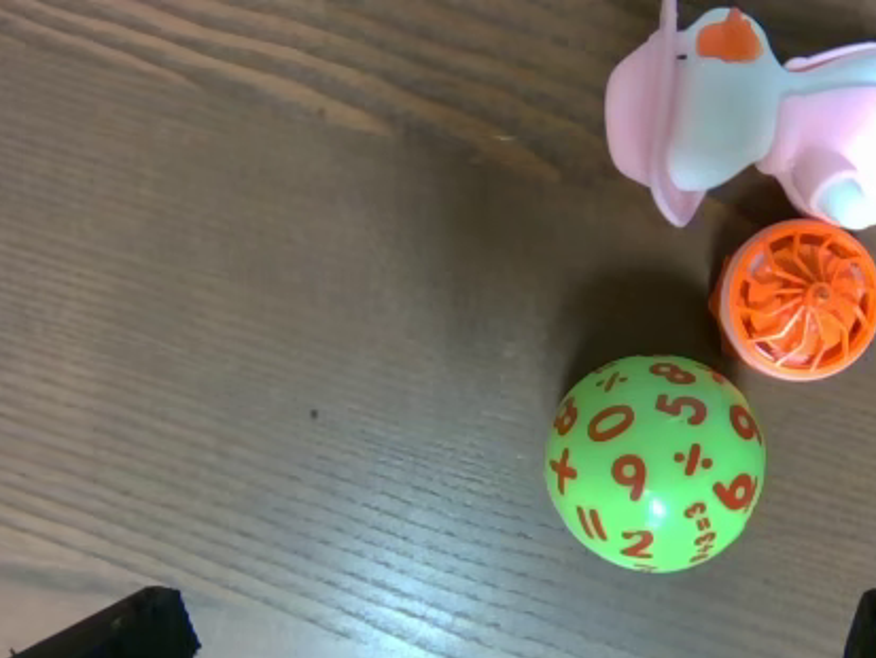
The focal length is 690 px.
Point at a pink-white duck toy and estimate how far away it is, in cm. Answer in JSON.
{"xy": [836, 119], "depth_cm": 19.6}
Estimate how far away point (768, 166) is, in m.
0.212
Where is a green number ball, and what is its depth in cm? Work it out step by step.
Pixel: (654, 459)
Endpoints: (546, 464), (764, 464)
Apparent size = 764 − 546 = 218 px
Actual size ≈ 6.1 cm
Depth = focal length × actual size ÷ apparent size = 690 × 6.1 ÷ 218 = 19.3 cm
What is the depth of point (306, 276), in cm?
24.7
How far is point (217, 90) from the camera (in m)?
0.245
